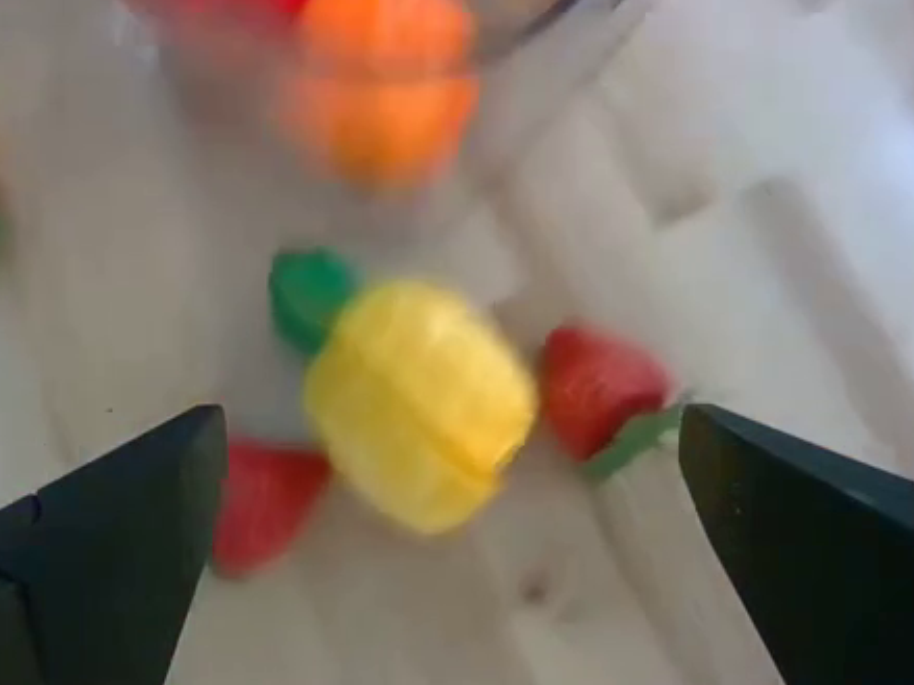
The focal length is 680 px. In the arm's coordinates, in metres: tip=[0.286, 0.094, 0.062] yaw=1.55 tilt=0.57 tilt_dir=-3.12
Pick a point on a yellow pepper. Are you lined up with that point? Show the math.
Yellow pepper: pixel (417, 402)
Going straight down, the gripper lands at: (466, 440)
Gap right in the image ≈ -0.010 m
Gap up in the image ≈ 0.008 m
Image right, in the arm's axes = (cos(yaw), sin(yaw)) = (cos(1.55), sin(1.55)) = (0.021, 1.000)
Image up, in the arm's axes = (-sin(yaw), cos(yaw)) = (-1.000, 0.021)
Move = gap right * image right + gap up * image up = -0.010 * (0.021, 1.000) + 0.008 * (-1.000, 0.021) = (-0.008, -0.010) m
Goal = tip + move = (0.286, 0.094) + (-0.008, -0.010) = (0.278, 0.084) m
Distance to move = sqrt((-0.008)^2 + (-0.010)^2) = 0.013 m
Lined up (within 0.02 m)? 0.013 < 0.02, so yes
